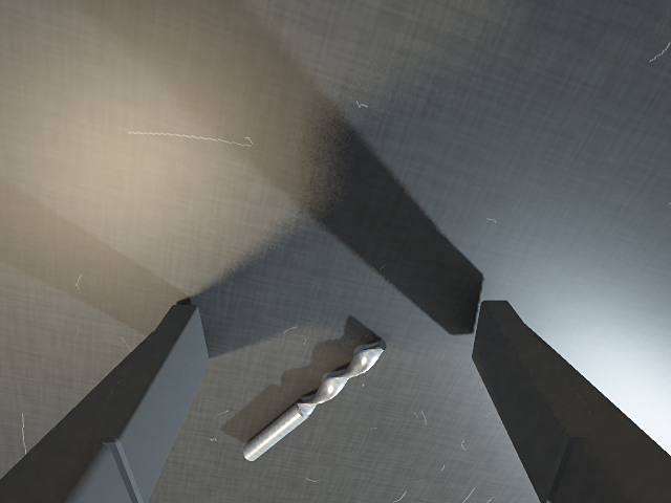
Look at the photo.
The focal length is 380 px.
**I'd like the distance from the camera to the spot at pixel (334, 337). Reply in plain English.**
Measured from the camera, the spot at pixel (334, 337) is 10.5 centimeters away.

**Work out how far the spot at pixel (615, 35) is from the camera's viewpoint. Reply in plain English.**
The spot at pixel (615, 35) appears at a camera distance of 7.5 centimeters.

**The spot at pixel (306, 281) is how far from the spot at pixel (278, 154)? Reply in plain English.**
Straight-line distance, the spot at pixel (278, 154) to the spot at pixel (306, 281): 3.3 centimeters.

